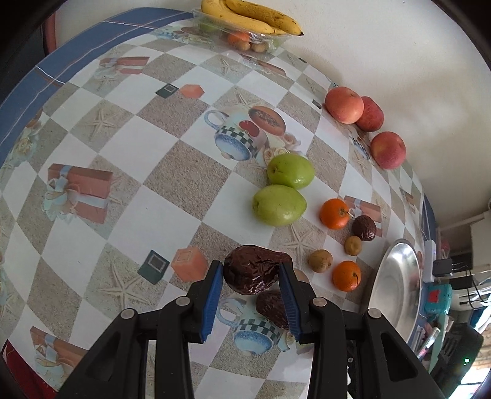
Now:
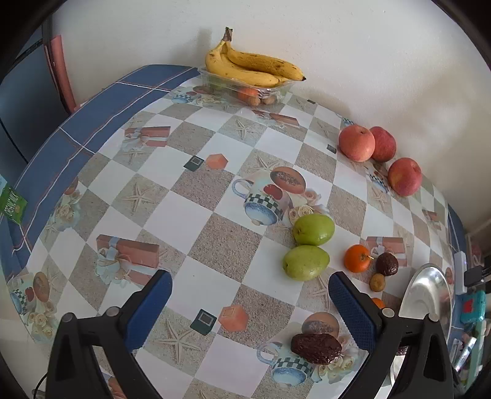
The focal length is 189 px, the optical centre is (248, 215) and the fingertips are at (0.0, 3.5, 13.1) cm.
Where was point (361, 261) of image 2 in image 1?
[340, 215]
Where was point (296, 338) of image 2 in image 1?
[263, 296]
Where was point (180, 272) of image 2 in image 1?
[132, 203]
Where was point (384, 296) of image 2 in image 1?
[358, 262]
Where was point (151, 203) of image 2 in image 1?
[112, 127]
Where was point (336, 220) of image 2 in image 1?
[314, 170]
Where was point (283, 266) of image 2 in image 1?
[253, 205]
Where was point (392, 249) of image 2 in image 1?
[369, 215]
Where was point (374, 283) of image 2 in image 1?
[350, 244]
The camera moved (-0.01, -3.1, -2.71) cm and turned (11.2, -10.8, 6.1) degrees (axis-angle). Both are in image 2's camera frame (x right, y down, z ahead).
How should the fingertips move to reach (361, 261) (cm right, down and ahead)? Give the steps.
Match in image 1: (340, 215)
Lens distortion: too large to triangulate
Depth ≈ 18.8 cm
Right of the camera ≈ 13.2 cm
Down from the camera ≈ 5.3 cm
Offset = (right, down, depth) − fingertips = (13.2, 5.3, 18.8) − (0.0, 3.5, 13.1) = (13.2, 1.8, 5.7) cm
Between the fingers? no
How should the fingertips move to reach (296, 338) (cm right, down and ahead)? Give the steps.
Match in image 1: (263, 296)
Lens distortion: too large to triangulate
Depth ≈ 15.6 cm
Right of the camera ≈ 4.8 cm
Down from the camera ≈ 12.4 cm
Offset = (right, down, depth) − fingertips = (4.8, 12.4, 15.6) − (0.0, 3.5, 13.1) = (4.8, 8.9, 2.5) cm
Between the fingers? no
